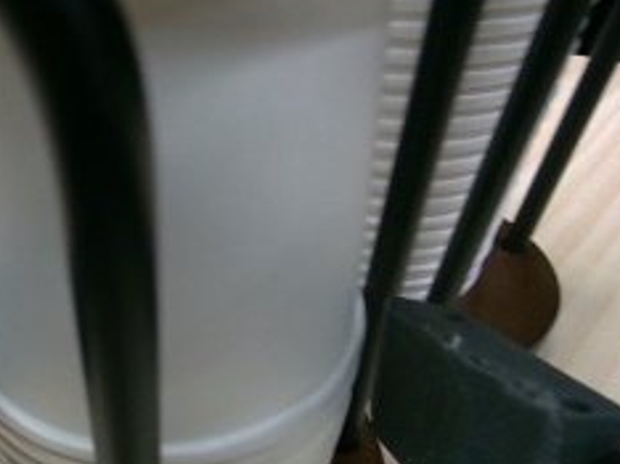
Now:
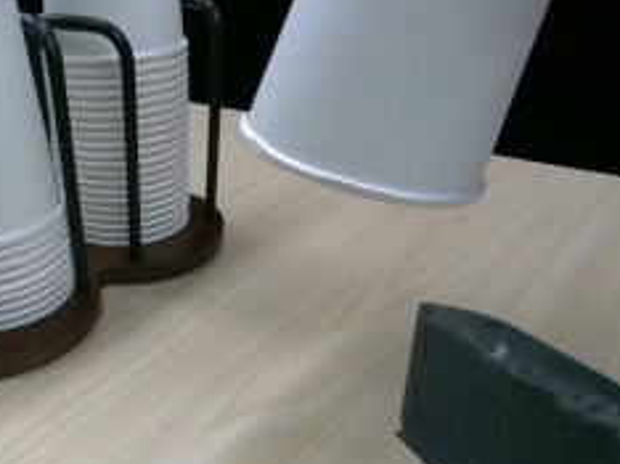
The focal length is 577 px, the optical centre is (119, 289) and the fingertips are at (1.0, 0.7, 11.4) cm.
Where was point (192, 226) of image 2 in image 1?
[496, 269]
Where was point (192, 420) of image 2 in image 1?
out of view
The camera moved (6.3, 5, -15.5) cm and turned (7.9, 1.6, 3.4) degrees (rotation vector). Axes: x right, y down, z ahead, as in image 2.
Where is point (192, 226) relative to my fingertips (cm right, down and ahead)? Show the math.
Same point in image 1: (496, 269)
Lens distortion: small
Corrected for the turn = (496, 269) rotated by (-7.9, -1.6, -3.4) degrees = (475, 327)
Shift in x = 475 − 192 = 283 px
Pixels from centre = 475 − 119 = 356 px
Depth = (focal length × move right − pixels from centre × move ahead) / shift = (577 × 6.3 − 356 × (-15.5)) / 283 = (3635.1 − (-5518)) / 283 = 9153.1 / 283 = 32.3 cm
Right of the camera = (x − centre x) × depth / focal length = (192 − 119) × 32.3 / 577 = 4.1 cm
Down from the camera = (y − centre y) × depth / focal length = (226 − 289) × 32.3 / 577 = -3.5 cm
Offset = (right, down, depth) − fingertips = (4.1, -3.5, 32.3) − (1.0, 0.7, 11.4) = (3.1, -4.2, 20.9) cm
Would the fingertips close on that exact spot? no
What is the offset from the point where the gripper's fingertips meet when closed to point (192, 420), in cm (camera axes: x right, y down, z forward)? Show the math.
Same point in image 1: out of view, so can't triangulate
Estimated depth ≈ 22.0 cm
Right of the camera = (x − centre x) × depth / focal length = (192 − 119) × 22.0 / 577 = 2.8 cm
Down from the camera = (y − centre y) × depth / focal length = (420 − 289) × 22.0 / 577 = 5.0 cm
Offset = (right, down, depth) − fingertips = (2.8, 5.0, 22.0) − (1.0, 0.7, 11.4) = (1.8, 4.3, 10.6) cm
Would the fingertips close on that exact spot? no
